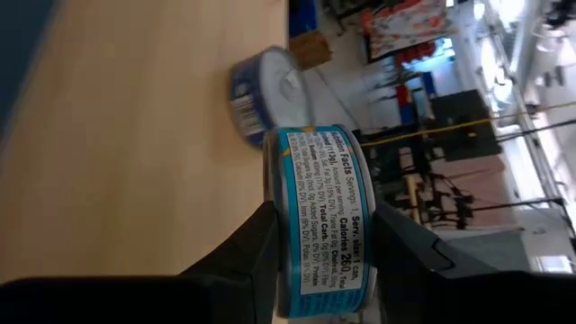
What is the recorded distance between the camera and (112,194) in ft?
0.445

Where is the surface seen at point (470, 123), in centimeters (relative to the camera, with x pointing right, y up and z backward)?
(153.0, 34.5, -246.0)

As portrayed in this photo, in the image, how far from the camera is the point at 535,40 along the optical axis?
150.47 inches

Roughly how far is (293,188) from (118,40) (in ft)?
0.429

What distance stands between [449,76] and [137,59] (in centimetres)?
502.8

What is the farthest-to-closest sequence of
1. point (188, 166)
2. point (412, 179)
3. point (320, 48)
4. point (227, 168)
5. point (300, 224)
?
point (320, 48), point (412, 179), point (227, 168), point (188, 166), point (300, 224)

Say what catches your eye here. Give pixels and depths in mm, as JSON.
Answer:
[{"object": "teal paper label", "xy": [320, 220], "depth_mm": 95}]

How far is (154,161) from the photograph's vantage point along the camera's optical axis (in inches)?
6.25

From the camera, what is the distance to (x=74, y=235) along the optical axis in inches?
4.68

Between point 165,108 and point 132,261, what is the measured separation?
86 mm

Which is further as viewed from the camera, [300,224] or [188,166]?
[188,166]

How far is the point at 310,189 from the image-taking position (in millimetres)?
98

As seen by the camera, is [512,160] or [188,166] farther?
[512,160]

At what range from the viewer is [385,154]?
282.5cm

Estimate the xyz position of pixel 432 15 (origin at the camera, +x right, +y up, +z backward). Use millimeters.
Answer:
(2417, 2521, -4910)

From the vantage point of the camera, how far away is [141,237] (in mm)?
144

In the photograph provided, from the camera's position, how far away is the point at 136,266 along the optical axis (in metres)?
0.139

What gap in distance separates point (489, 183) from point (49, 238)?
4411 millimetres
